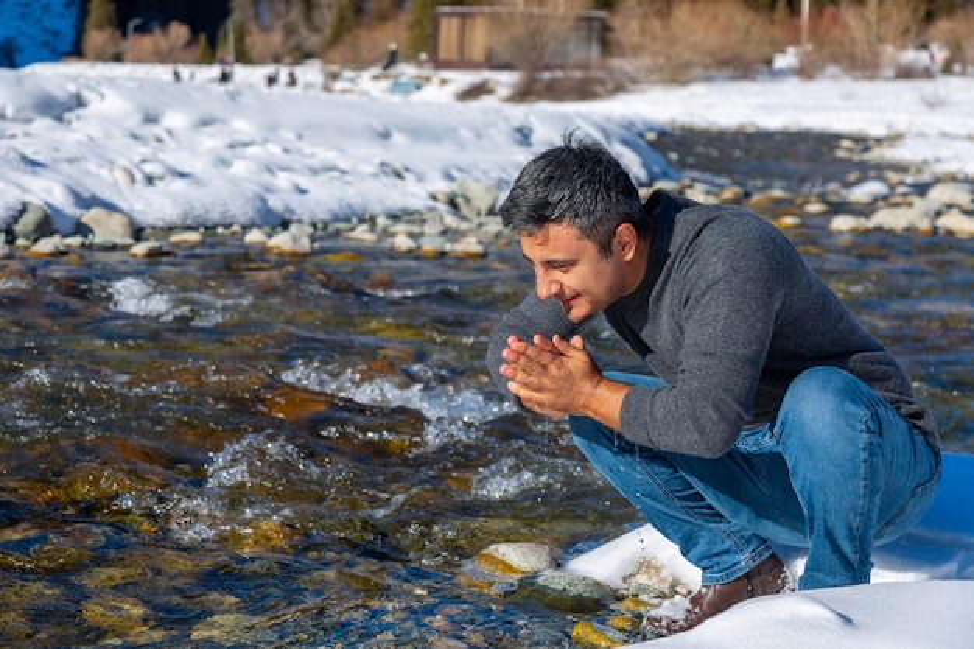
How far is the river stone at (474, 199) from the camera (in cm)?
1043.8
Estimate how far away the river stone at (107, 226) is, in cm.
840.6
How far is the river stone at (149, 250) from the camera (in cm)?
786.3
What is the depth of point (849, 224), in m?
10.078
